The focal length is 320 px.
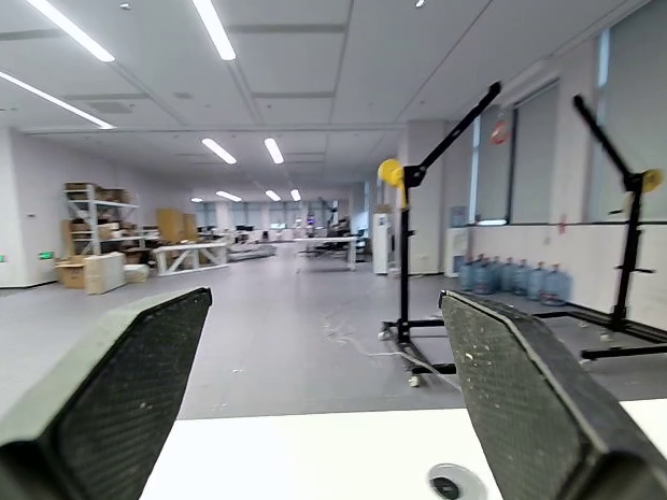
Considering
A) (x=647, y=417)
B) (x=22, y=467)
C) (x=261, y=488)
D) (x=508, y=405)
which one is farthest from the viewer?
(x=647, y=417)

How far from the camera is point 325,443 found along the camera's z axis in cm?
38.2

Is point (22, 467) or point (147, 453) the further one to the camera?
point (147, 453)

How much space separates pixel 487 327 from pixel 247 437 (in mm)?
416

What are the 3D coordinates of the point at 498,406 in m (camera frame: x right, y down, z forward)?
(0.035, 0.033, 0.067)

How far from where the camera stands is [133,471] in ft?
0.202

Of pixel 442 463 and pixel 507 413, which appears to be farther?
pixel 442 463

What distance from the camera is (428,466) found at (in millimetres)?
341

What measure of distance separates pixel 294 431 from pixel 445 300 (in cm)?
39.1

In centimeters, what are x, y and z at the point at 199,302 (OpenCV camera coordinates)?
(-3.6, 1.4, 8.7)

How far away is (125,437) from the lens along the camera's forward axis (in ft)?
0.195

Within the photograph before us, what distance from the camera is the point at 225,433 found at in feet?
1.328

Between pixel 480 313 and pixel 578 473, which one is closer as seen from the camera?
pixel 578 473

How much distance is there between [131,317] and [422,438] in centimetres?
41.6

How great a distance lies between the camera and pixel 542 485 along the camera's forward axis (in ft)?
0.174

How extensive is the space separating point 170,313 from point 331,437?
0.389 metres

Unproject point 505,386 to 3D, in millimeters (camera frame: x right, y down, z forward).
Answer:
(35, 28, 65)

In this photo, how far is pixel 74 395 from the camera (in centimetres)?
5.0

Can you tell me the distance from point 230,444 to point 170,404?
378mm

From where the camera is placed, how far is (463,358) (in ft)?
0.270

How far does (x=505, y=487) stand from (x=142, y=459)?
0.244ft

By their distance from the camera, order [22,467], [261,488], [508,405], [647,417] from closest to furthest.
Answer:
[22,467], [508,405], [261,488], [647,417]

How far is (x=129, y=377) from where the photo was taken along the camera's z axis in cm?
6.1
